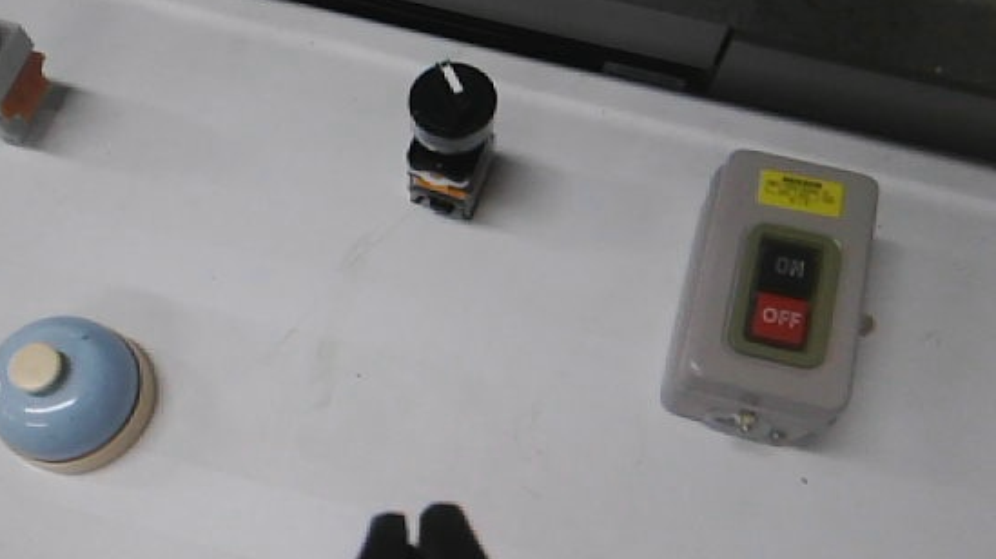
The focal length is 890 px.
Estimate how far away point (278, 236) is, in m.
0.398
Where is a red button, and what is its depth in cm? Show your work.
Pixel: (781, 318)
Opposite edges: (751, 314), (808, 327)
Span in the image = √((808 - 751)² + (327 - 314)²) = 58 px
True span ≈ 2.0 cm
Distance from the camera = focal length × true span / span in the image = 890 × 2.0 / 58 = 30.7 cm
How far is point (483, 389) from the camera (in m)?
0.369
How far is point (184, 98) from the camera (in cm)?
42.6
